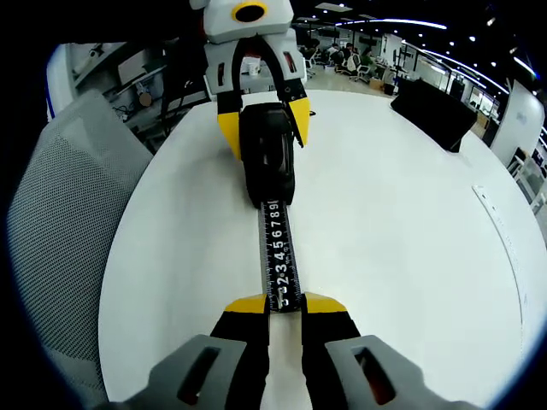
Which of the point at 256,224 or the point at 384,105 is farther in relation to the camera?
the point at 384,105

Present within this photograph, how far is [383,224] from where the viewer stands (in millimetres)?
159

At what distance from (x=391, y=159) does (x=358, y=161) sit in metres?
0.06

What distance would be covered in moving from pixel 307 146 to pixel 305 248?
0.511 feet

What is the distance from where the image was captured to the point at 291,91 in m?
0.14

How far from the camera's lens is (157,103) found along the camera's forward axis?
0.87 metres

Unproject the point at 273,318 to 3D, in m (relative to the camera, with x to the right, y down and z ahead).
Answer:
(-0.005, 0.078, 0.115)

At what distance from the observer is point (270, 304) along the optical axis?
0.364 ft

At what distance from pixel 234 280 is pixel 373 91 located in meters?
4.35

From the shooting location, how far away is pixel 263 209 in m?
0.16

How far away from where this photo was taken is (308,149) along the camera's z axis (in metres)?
0.24

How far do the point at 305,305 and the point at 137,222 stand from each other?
21.5 centimetres

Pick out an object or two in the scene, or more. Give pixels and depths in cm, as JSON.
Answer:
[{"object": "blade", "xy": [277, 248], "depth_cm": 14.0}]

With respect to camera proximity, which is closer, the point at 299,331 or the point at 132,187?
the point at 299,331

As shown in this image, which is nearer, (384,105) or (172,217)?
(172,217)

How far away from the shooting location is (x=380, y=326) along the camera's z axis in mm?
101

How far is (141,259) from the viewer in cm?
14.4

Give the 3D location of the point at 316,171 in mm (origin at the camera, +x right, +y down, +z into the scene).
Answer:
(43, -46, 209)
